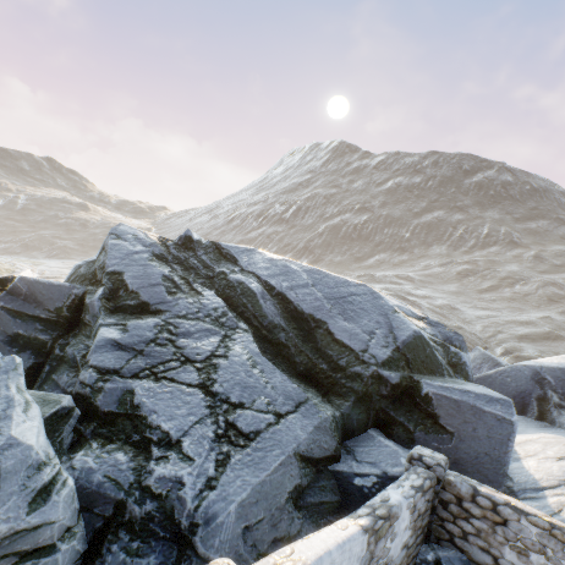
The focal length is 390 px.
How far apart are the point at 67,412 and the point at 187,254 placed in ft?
23.4

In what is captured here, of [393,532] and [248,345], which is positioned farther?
[248,345]

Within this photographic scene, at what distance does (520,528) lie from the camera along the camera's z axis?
7457 mm

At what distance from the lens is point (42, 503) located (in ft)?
19.9

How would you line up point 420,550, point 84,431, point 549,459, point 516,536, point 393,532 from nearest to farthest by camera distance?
point 393,532, point 516,536, point 420,550, point 84,431, point 549,459

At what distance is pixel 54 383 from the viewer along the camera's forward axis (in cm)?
1171

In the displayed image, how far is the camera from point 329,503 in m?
9.27

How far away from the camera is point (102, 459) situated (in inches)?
307

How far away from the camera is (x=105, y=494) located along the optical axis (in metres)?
7.35

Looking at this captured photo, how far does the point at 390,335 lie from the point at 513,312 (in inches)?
1556

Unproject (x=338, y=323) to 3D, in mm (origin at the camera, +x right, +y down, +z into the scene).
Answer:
(1696, 1290, 12322)

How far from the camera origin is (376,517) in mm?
6264

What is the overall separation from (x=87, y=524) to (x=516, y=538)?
26.1 feet

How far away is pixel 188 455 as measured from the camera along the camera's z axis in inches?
300

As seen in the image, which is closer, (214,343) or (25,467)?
(25,467)

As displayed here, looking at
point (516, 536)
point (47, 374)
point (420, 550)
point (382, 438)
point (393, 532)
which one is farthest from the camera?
point (47, 374)

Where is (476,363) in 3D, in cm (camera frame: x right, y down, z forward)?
(966, 410, 2026)

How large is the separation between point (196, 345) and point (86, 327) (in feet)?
14.7

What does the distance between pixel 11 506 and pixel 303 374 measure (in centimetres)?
751

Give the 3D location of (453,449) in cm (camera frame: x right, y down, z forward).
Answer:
(434, 430, 1035)

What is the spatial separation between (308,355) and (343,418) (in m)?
2.13

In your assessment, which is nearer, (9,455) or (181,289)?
(9,455)

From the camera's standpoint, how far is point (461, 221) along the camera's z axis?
255 ft
